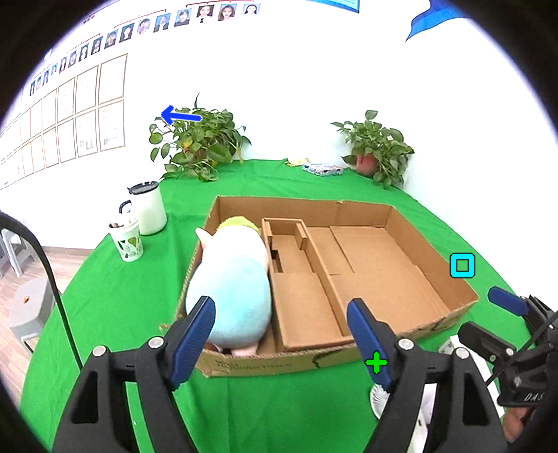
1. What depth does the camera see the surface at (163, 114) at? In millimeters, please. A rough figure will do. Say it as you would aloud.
nine hundred thirty-three millimetres
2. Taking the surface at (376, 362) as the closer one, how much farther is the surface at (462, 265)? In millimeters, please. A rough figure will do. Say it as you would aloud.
three hundred eighty-five millimetres
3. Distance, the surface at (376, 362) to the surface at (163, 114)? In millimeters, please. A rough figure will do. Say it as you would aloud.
one thousand three hundred fifty-five millimetres
